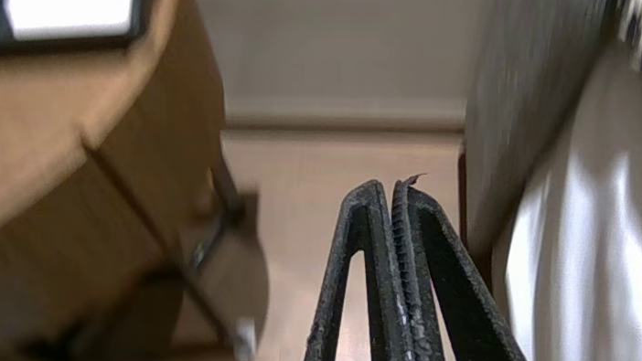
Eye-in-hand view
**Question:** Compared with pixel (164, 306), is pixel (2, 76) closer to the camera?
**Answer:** yes

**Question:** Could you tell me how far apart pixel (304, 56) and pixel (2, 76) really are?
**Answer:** 0.554m

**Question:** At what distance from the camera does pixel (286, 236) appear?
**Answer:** 0.970m

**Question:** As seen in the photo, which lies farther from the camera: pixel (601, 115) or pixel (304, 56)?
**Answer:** pixel (304, 56)

